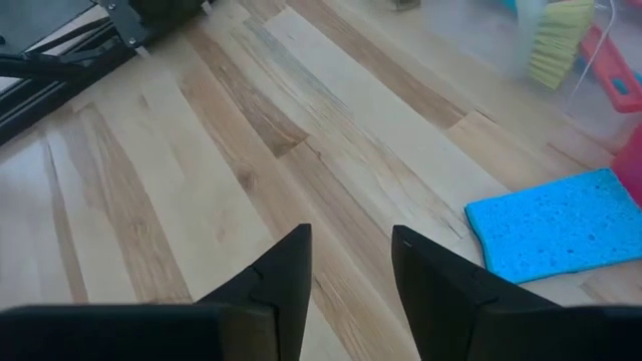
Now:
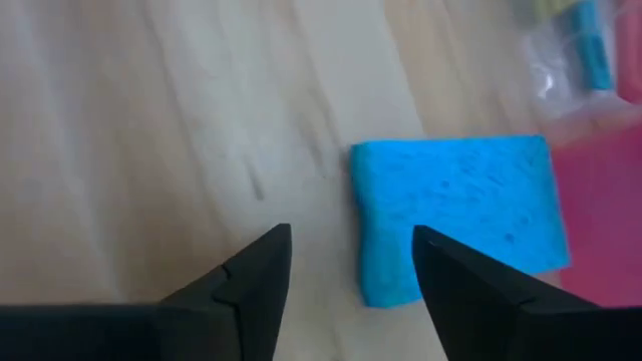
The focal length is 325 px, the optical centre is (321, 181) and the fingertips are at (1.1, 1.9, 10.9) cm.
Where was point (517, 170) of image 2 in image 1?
[585, 195]
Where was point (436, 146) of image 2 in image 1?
[517, 195]
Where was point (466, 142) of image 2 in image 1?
[540, 187]
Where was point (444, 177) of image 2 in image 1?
[526, 211]
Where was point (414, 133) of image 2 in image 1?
[502, 193]
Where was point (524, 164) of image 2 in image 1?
[591, 190]
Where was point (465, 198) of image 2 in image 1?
[545, 219]
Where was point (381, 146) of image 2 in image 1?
[478, 203]
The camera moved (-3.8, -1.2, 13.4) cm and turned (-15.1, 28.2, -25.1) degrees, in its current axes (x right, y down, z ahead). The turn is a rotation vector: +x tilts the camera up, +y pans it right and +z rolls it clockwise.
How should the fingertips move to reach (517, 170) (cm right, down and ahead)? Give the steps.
Match in image 1: (585, 195)
Lens distortion: small
Corrected for the turn = (585, 195) rotated by (15.1, -28.2, 25.1) degrees = (379, 173)
Shift in x = 379 - 517 = -138 px
Pixels from centre = 379 - 321 = 58 px
Depth = (focal length · move right - pixels from centre · move ahead) / shift = (325 · (-3.8) - 58 · 13.4) / (-138) = (-1235 - 777.2) / (-138) = -2012.2 / (-138) = 14.6 cm
Right of the camera = (x - centre x) · depth / focal length = (517 - 321) · 14.6 / 325 = 8.8 cm
Down from the camera = (y - centre y) · depth / focal length = (170 - 181) · 14.6 / 325 = -0.5 cm
From the fingertips = (right, down, depth) - fingertips = (8.8, -0.5, 14.6) - (1.1, 1.9, 10.9) = (7.7, -2.4, 3.7) cm
Between the fingers? no
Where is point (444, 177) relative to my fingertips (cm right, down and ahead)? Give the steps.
Match in image 1: (526, 211)
Lens distortion: small
Corrected for the turn = (526, 211) rotated by (15.1, -28.2, 25.1) degrees = (337, 167)
Shift in x = 337 - 444 = -107 px
Pixels from centre = 337 - 321 = 16 px
Depth = (focal length · move right - pixels from centre · move ahead) / shift = (325 · (-3.8) - 16 · 13.4) / (-107) = (-1235 - 214.4) / (-107) = -1449.4 / (-107) = 13.5 cm
Right of the camera = (x - centre x) · depth / focal length = (444 - 321) · 13.5 / 325 = 5.1 cm
Down from the camera = (y - centre y) · depth / focal length = (177 - 181) · 13.5 / 325 = -0.2 cm
From the fingertips = (right, down, depth) - fingertips = (5.1, -0.2, 13.5) - (1.1, 1.9, 10.9) = (4.0, -2.1, 2.6) cm
Between the fingers? no
